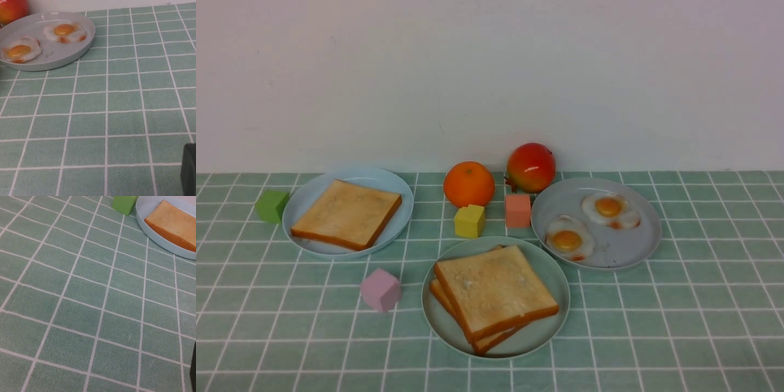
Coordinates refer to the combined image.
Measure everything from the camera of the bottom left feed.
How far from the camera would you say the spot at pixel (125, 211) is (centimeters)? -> 44.1 centimeters
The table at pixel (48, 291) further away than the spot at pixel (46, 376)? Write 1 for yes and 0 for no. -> 1
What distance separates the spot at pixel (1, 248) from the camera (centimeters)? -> 30.1 centimeters
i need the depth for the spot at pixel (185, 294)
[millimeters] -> 340 millimeters
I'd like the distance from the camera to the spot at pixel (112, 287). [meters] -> 0.308 meters
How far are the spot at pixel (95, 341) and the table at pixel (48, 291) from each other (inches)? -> 3.1 inches
